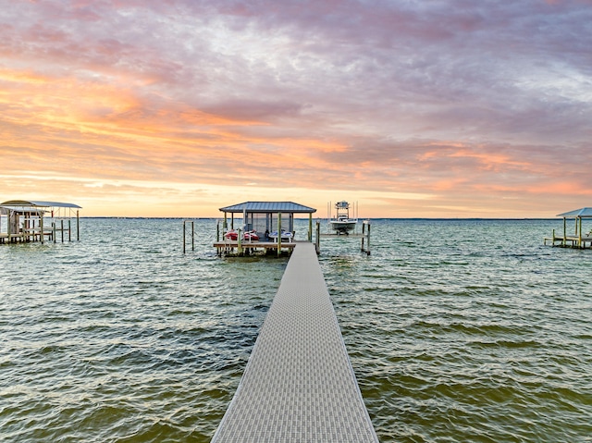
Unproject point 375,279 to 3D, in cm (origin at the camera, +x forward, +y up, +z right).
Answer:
(2188, -330, 447)

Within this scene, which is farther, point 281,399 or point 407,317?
point 407,317

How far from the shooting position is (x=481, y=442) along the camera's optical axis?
640 centimetres

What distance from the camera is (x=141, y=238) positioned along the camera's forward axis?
67.1 meters

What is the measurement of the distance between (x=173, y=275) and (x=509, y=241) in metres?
52.4

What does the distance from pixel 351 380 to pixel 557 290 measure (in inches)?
694

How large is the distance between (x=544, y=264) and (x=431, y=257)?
8.51 m

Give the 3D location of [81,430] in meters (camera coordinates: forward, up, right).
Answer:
(6.70, -3.62, -3.71)

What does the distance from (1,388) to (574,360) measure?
13.5 m

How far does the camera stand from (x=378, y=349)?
10.5 m

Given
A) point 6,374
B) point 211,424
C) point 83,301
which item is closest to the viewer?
point 211,424

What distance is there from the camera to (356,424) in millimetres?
4926

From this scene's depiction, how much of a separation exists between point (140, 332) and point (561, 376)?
37.5 feet

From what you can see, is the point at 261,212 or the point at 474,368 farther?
the point at 261,212

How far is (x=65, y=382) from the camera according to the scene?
851cm

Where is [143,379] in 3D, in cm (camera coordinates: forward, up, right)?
(861, -352, -339)

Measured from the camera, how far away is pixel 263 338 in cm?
829

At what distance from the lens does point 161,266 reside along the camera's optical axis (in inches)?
1085

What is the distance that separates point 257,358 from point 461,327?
8.27 meters

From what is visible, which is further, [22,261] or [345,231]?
[345,231]

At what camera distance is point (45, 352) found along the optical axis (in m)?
10.3

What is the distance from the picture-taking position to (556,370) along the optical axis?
927cm

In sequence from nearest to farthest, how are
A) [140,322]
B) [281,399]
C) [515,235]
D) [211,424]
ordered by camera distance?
[281,399], [211,424], [140,322], [515,235]
